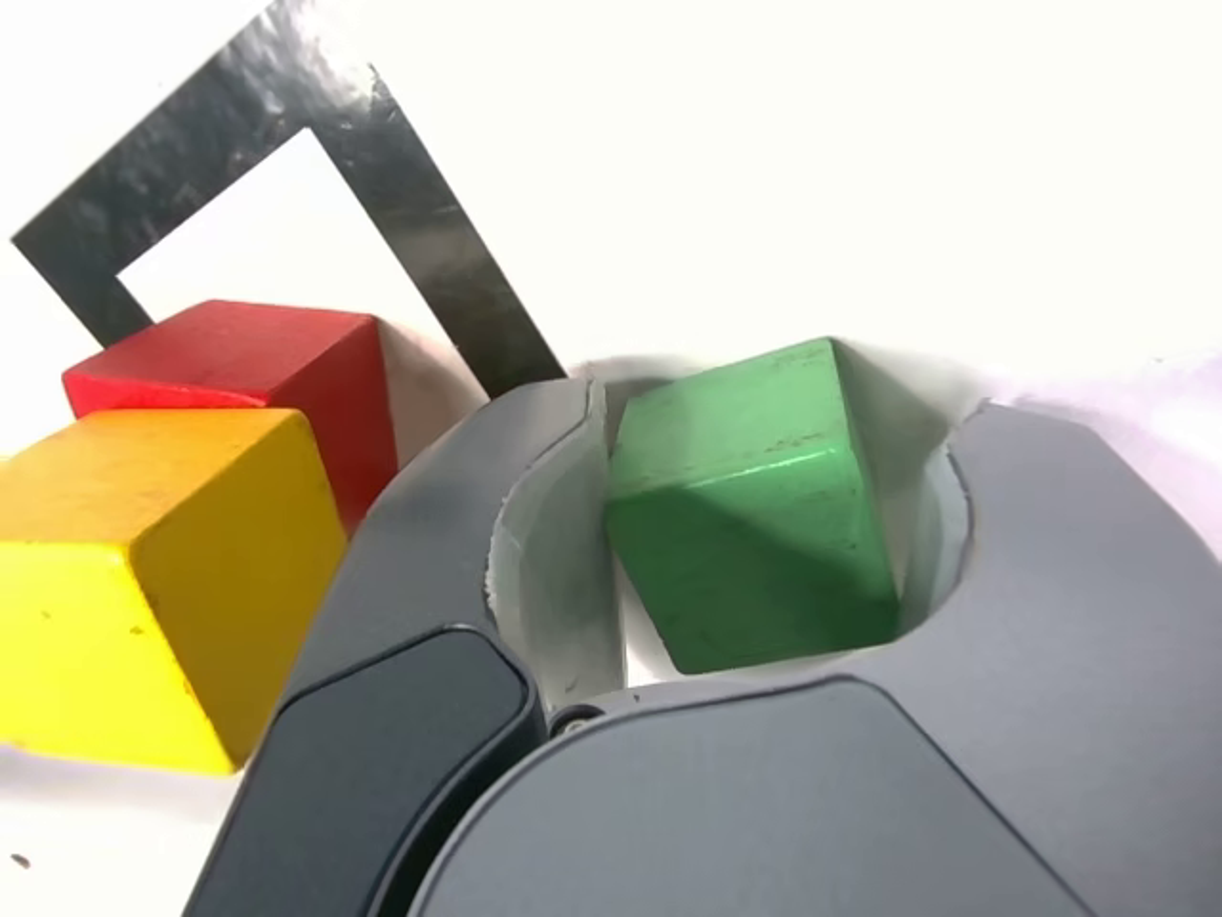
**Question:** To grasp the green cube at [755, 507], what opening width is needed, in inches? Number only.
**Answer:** 1.5

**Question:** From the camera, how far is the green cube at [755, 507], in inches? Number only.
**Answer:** 4.3

